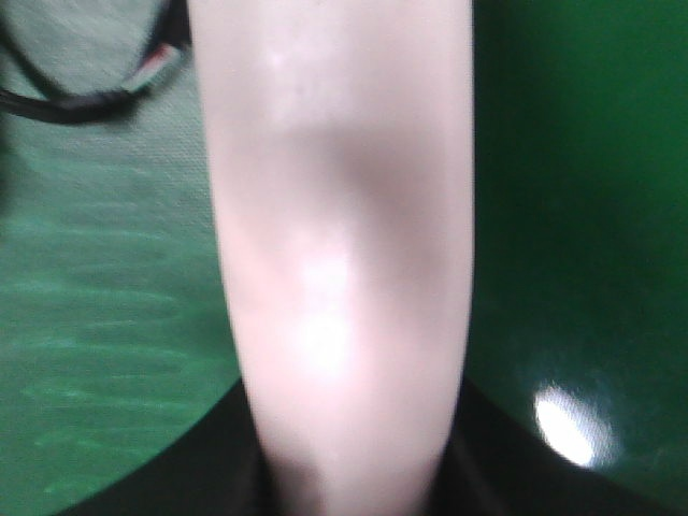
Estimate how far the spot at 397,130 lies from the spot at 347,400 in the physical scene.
Close to 0.038 meters.
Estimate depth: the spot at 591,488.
0.063 meters.
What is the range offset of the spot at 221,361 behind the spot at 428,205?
0.103 meters, approximately.
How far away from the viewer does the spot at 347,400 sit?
It's about 0.075 meters away.
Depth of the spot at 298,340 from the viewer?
0.077 meters, roughly.
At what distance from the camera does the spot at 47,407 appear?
Around 0.186 meters.
